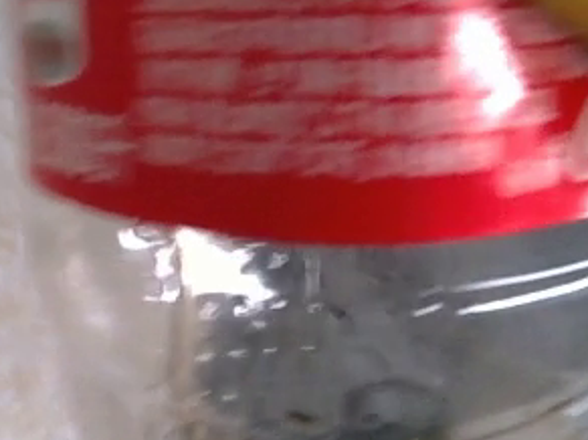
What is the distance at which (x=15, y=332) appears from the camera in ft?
1.289

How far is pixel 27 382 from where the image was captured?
38.2 cm

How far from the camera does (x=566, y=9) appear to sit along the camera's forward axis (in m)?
0.049

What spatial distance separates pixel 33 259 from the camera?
1.419 ft

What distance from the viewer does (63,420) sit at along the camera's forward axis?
0.390m
